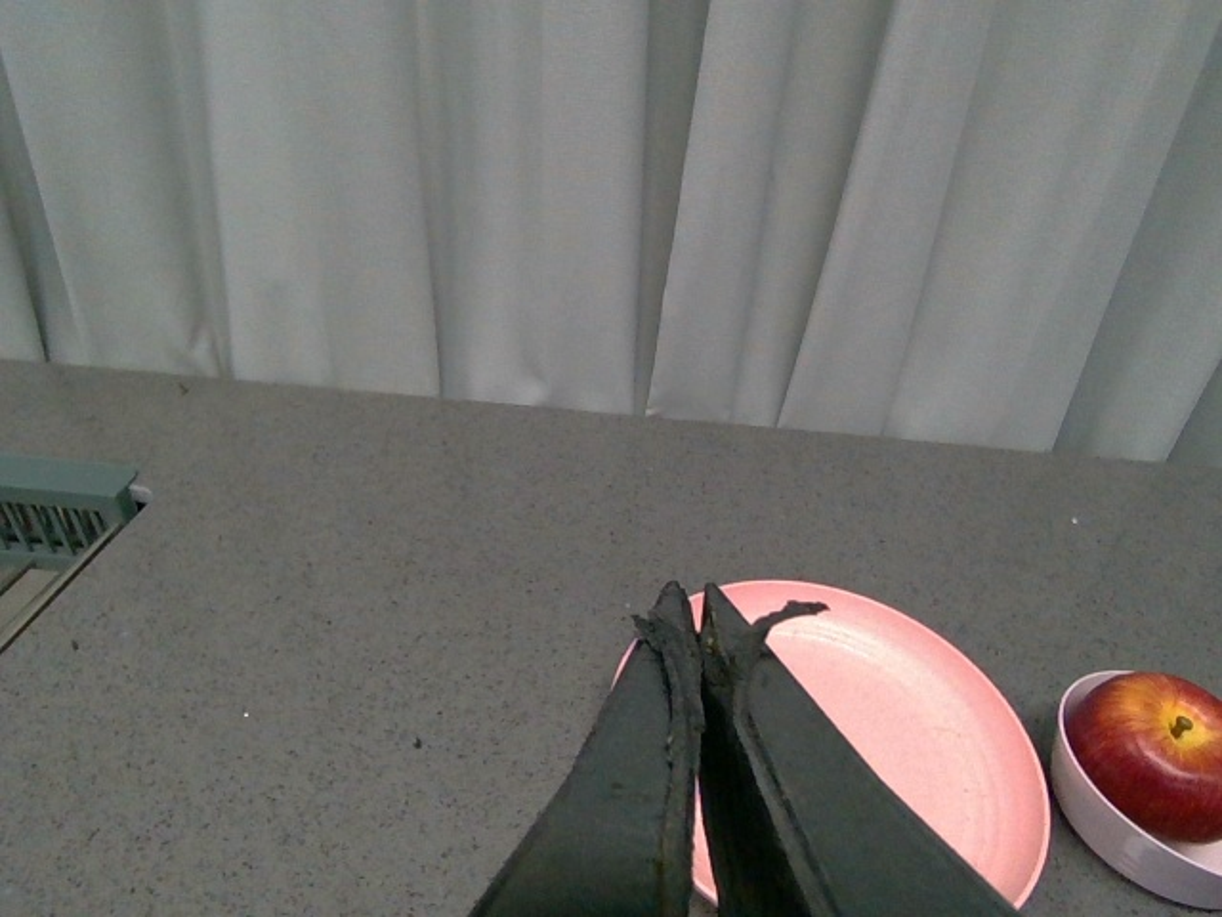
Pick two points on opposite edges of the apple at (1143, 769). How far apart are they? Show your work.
Physical size ≈ 7.6 cm
Endpoints: (1143, 673), (1143, 828)
Size in pixels = 828 - 673 = 155 px
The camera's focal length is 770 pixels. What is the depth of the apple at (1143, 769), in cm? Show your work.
Distance from the camera = focal length · physical size / size in pixels = 770 · 7.6 / 155 = 37.8 cm
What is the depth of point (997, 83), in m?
0.57
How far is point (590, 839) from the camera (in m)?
0.06
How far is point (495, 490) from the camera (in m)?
0.62
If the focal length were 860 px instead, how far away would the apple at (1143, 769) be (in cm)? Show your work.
Distance from the camera = focal length · physical size / size in pixels = 860 · 7.6 / 155 = 42.2 cm
